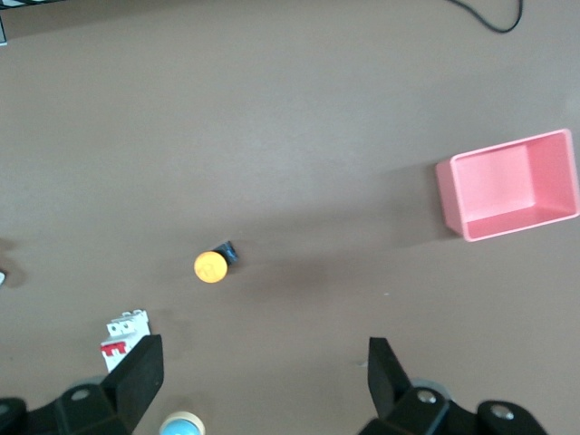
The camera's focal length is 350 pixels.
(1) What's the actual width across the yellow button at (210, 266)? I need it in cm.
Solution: 3.9
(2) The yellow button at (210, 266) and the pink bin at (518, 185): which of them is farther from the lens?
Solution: pink bin
